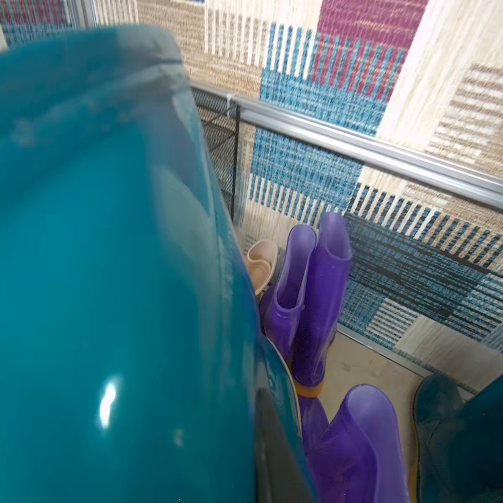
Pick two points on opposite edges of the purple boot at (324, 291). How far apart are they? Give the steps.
Real size ≈ 29.3 cm
Edges: (301, 395), (341, 216)
Size in pixels = sqrt((341 - 301)^2 + (395 - 216)^2) = 183 px
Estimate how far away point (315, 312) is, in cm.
40.9
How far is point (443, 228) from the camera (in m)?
0.488
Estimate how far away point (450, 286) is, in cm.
52.9
